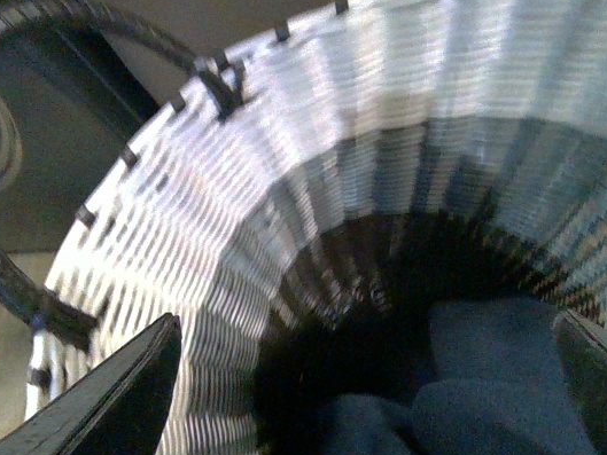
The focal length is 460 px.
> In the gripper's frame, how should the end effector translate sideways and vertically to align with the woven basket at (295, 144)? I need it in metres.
Move 0.025 metres left and 0.048 metres down.
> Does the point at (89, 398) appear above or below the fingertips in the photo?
The point at (89, 398) appears below the fingertips in the photo.
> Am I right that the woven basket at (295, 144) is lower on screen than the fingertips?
No.
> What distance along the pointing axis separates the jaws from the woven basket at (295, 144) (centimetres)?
23.2 centimetres forward.
